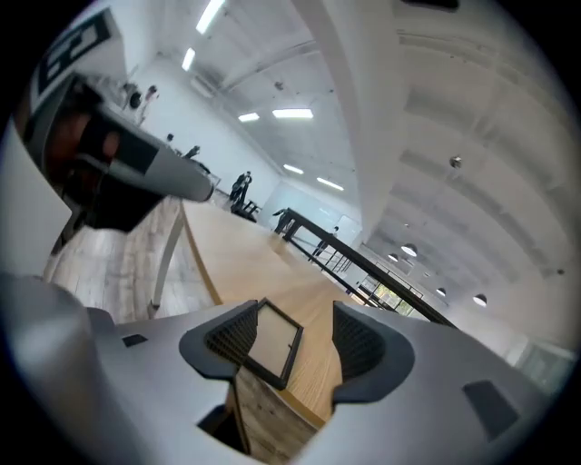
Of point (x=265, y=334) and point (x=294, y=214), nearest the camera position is point (x=265, y=334).
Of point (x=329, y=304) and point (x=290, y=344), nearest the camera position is point (x=290, y=344).
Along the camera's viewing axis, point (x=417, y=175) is 261.8 centimetres out.
